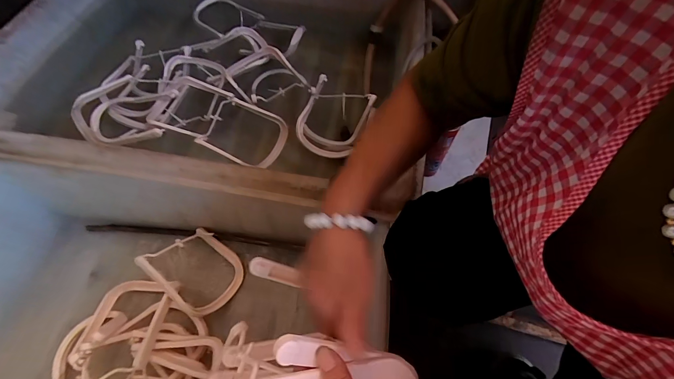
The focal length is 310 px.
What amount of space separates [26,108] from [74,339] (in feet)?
2.018

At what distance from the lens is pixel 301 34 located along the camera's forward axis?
3.385 feet

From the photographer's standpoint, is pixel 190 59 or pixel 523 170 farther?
pixel 190 59

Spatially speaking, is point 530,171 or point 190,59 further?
point 190,59

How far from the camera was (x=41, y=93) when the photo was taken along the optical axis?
0.856 m

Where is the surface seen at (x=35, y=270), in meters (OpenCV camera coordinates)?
(-0.703, 0.190, 0.718)

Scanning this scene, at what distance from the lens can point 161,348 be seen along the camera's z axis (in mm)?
600

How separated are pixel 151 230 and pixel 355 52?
875mm

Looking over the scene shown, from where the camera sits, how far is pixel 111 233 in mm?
806

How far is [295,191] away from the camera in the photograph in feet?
1.955

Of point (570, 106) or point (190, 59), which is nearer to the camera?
point (570, 106)

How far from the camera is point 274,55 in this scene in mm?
943

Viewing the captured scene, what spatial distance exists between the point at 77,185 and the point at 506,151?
824 millimetres

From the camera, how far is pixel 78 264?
765 millimetres

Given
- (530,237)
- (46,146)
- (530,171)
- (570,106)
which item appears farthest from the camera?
(46,146)

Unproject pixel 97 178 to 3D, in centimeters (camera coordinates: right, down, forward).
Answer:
(-50.4, -2.3, 64.6)

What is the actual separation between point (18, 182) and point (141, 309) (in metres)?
0.380

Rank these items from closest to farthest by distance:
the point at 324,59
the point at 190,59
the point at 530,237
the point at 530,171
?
the point at 530,237 < the point at 530,171 < the point at 190,59 < the point at 324,59

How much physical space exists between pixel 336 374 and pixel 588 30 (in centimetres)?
29.0

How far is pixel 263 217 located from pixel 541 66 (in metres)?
0.610

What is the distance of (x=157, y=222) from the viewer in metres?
0.808

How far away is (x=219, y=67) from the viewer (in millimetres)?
926

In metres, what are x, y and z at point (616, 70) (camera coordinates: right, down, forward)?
(0.157, -0.067, 0.173)
